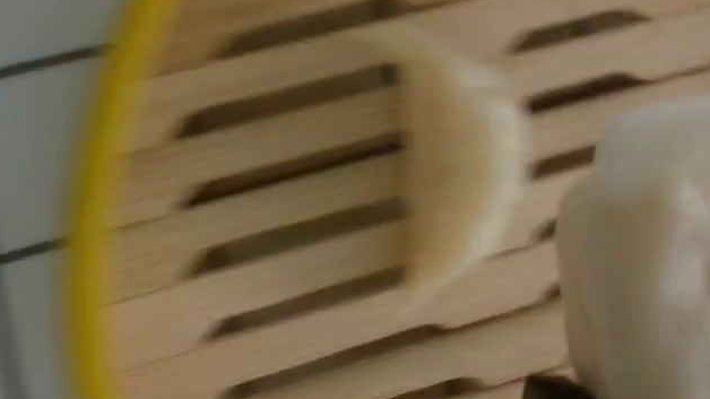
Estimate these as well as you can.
Q: Quick one: depth of point (666, 390)?
A: 0.094 meters
Q: please estimate depth for point (396, 326)
A: 0.207 meters
Q: Tell me the distance between the camera and point (306, 308).
A: 0.205 meters
Q: How far away does point (262, 97) sit from the point where this was shot?
A: 0.204 meters
Q: How much distance separates the camera from point (487, 110)?
A: 0.203 meters
Q: I want to know how far point (280, 248) is from the camera.
A: 0.202 meters
Q: How far into the scene is point (349, 167), counting from the camera?
A: 0.204 meters
